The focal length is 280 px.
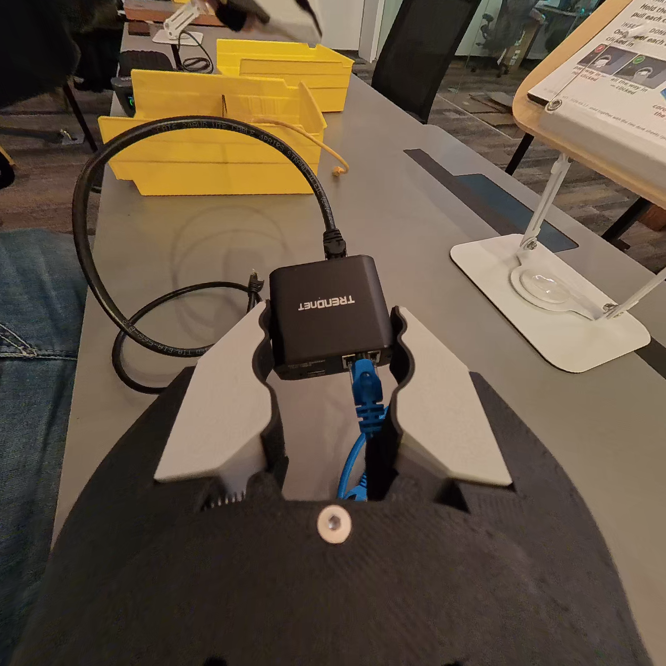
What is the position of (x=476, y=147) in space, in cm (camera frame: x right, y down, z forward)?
(129.8, -167.5, 252.9)

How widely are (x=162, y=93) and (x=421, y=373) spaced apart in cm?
64.4

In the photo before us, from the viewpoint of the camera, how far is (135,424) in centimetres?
7.2

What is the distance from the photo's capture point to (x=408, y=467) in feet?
0.232

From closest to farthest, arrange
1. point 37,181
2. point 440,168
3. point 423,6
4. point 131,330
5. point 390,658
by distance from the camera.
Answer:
point 390,658, point 131,330, point 440,168, point 423,6, point 37,181

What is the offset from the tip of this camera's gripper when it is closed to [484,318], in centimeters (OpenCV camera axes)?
(18.5, -0.3, 18.9)

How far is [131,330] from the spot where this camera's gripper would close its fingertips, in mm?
116

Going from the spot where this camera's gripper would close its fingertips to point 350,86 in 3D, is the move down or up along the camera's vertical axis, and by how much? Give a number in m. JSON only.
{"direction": "up", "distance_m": 0.797}

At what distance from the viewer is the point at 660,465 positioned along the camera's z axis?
0.252m

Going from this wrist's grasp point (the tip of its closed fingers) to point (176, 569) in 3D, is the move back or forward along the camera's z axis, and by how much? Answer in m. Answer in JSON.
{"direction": "back", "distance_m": 0.108}

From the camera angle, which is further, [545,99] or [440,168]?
[440,168]

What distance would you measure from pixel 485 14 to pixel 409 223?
20.144 ft

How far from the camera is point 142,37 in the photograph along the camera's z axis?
1.058 meters

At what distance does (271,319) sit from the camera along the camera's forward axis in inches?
4.95

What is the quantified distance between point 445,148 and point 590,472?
2.265 feet

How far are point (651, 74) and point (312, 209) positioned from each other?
0.373m

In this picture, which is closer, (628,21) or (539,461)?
(539,461)

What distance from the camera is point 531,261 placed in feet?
1.336

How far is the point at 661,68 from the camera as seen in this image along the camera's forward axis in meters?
0.242

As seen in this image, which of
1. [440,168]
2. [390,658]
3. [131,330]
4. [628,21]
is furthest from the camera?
[440,168]

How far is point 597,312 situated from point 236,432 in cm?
45.9

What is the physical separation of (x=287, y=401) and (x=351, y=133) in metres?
0.674

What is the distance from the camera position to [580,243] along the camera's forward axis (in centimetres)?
46.4

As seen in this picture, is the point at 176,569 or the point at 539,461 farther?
the point at 539,461

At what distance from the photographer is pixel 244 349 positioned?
9.8 centimetres

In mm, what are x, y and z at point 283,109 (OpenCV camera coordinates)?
(-92, -417, 522)

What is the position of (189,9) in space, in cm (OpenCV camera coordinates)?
(-53.5, -121.0, 104.5)
